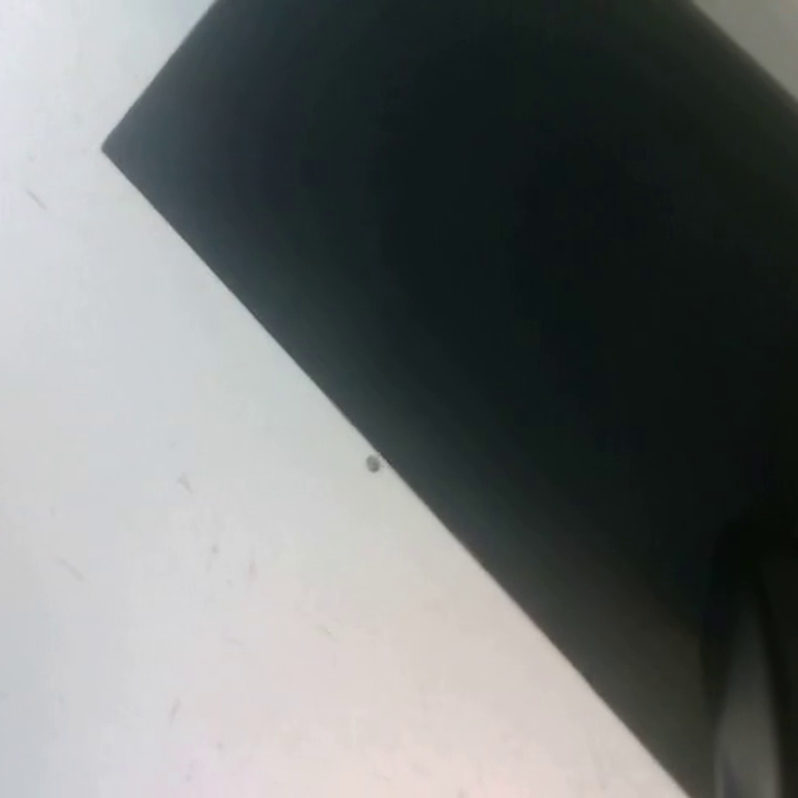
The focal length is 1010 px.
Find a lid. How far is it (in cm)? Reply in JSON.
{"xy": [542, 298], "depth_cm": 17.1}
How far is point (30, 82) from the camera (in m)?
0.23
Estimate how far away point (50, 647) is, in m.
0.26
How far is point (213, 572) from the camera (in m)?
0.23
